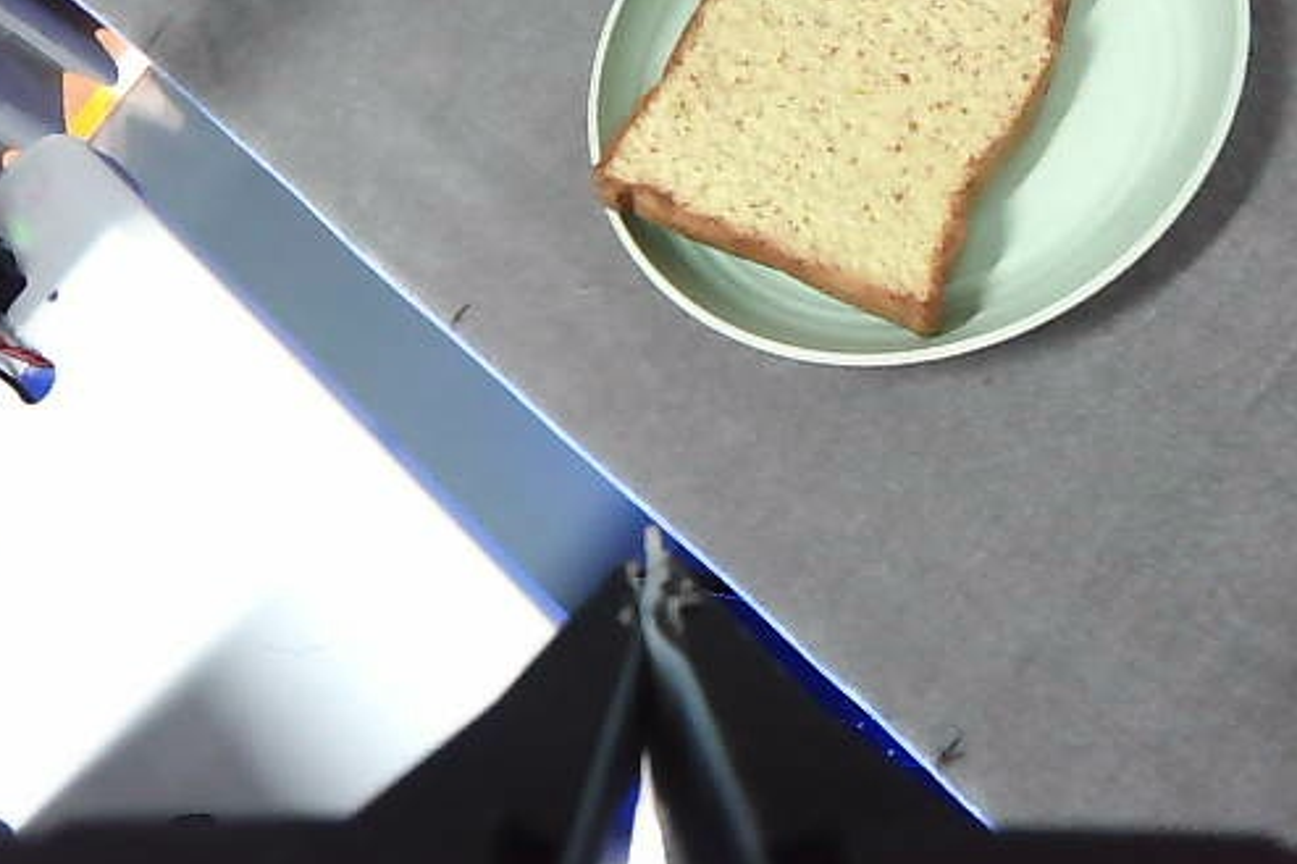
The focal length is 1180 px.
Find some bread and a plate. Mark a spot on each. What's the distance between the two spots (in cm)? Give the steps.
Bread: pixel (859, 66), depth ≈ 35.9 cm
Plate: pixel (1117, 156), depth ≈ 34.6 cm
Difference across the image ≈ 7.8 cm
Depth difference = 35.9 − 34.6 = 1.3 cm
Straight-line distance = √(difference across the image² + depth difference²) = √(7.8² + 1.3²) = 7.9 cm
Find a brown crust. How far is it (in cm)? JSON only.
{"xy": [649, 203], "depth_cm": 36.6}
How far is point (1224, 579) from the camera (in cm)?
30.7
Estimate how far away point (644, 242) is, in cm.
37.2
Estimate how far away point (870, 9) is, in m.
0.365
